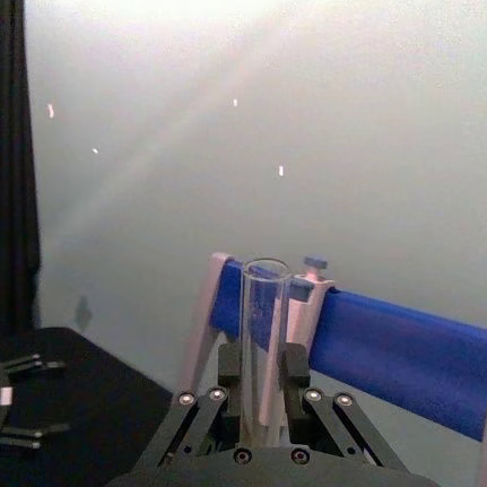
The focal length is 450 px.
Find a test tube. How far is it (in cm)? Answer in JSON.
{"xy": [270, 331], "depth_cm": 14.4}
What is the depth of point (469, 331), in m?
0.294
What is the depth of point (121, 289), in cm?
79.6
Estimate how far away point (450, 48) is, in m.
0.394
